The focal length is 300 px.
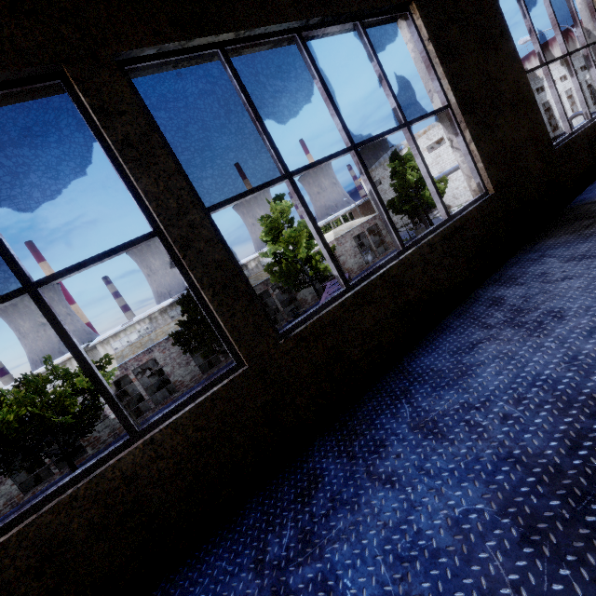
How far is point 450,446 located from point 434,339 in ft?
4.92

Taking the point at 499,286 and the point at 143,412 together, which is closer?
the point at 499,286

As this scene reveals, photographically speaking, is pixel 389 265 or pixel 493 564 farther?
pixel 389 265

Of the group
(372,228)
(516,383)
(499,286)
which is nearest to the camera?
(516,383)

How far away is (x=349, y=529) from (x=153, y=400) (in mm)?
23696

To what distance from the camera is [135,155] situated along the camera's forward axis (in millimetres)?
2299

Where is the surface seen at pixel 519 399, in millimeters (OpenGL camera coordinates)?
(1474, -673, -1985)

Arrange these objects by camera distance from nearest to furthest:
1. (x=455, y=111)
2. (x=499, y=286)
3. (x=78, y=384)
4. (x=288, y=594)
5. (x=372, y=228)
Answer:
(x=288, y=594), (x=499, y=286), (x=455, y=111), (x=78, y=384), (x=372, y=228)

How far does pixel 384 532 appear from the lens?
165 cm

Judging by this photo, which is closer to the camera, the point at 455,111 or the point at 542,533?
the point at 542,533

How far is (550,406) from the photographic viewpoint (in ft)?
5.97

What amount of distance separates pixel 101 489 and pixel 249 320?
154cm

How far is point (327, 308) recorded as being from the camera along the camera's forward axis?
297 centimetres

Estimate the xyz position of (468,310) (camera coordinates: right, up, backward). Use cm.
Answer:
(197, -14, -344)

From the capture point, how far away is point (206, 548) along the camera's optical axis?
7.22 ft

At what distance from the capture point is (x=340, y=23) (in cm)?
333

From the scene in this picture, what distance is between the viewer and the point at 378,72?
3.56 meters

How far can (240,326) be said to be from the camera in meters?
2.53

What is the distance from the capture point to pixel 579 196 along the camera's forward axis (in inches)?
201

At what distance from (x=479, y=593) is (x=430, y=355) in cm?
198

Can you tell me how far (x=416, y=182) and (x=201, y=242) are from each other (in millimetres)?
28045

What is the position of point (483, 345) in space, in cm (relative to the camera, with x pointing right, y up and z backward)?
(168, -43, -270)

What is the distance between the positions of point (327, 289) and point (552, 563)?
15976 millimetres
